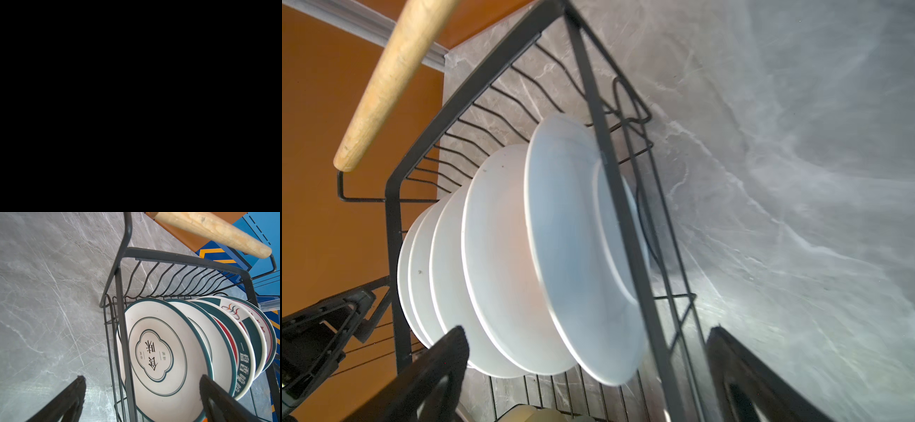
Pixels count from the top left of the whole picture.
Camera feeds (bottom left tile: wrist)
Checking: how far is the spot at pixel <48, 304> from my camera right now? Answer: 8.3 in.
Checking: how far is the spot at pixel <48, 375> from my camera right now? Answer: 7.8 in.
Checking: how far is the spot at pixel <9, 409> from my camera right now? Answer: 6.8 in.
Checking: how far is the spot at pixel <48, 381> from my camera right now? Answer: 7.7 in.
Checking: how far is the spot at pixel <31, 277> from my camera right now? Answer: 8.1 in.
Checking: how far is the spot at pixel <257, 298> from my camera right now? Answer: 25.9 in.
